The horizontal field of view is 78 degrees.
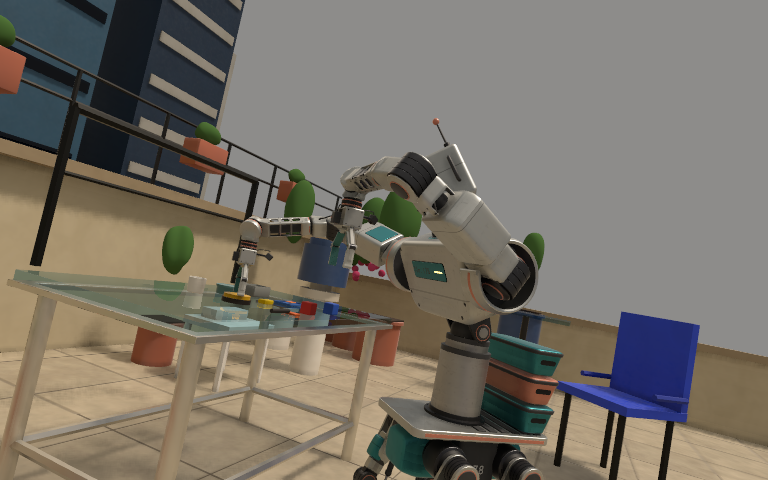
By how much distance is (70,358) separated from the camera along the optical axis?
10.438ft

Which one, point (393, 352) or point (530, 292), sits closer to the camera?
point (530, 292)

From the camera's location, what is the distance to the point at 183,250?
349.1 centimetres

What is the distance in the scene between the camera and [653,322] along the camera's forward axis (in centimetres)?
301.4

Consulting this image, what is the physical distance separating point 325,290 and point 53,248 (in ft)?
6.51

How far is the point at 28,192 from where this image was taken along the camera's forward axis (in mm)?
3021

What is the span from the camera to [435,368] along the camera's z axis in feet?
18.33

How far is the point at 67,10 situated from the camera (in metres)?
5.77

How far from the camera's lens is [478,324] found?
4.820 feet

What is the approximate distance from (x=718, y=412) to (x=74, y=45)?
8.61 meters

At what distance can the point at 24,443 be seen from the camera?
153.5cm

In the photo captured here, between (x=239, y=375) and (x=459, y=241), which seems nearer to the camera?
(x=459, y=241)

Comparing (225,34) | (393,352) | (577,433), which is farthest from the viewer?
(225,34)

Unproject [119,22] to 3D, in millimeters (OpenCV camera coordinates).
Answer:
(-3900, -3207, 6986)

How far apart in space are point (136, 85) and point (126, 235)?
154.25 inches

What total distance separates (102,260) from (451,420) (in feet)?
10.38

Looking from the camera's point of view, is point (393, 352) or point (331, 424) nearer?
point (331, 424)

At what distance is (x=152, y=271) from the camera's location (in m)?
3.98

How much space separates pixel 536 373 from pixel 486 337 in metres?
0.19

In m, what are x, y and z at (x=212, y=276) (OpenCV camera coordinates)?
(-1.677, 0.357, 4.632)

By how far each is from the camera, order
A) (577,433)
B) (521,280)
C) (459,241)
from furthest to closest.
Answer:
(577,433) → (521,280) → (459,241)

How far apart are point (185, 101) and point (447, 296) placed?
7.09 meters

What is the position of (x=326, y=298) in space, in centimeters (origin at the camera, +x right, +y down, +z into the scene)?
(-48.8, 49.7, 402.2)
